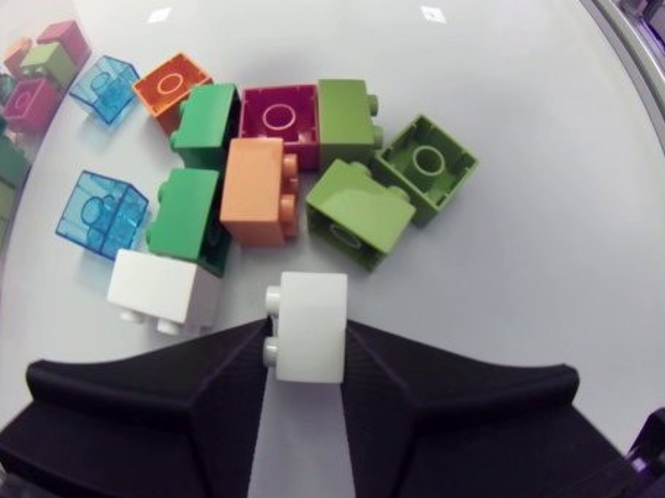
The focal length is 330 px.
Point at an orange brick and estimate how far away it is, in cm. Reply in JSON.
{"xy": [257, 190], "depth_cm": 10.7}
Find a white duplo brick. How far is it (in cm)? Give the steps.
Position in the image: (314, 310)
Endpoints: (303, 382), (307, 273)
Span in pixels = sqrt((307 - 303)**2 + (382 - 273)**2) = 109 px
True span ~ 3.1 cm
Distance from the camera = focal length * true span / span in pixels = 330 * 3.1 / 109 = 9.4 cm
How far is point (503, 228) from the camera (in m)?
0.13
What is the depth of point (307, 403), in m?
0.12
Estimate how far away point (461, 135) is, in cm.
14.6
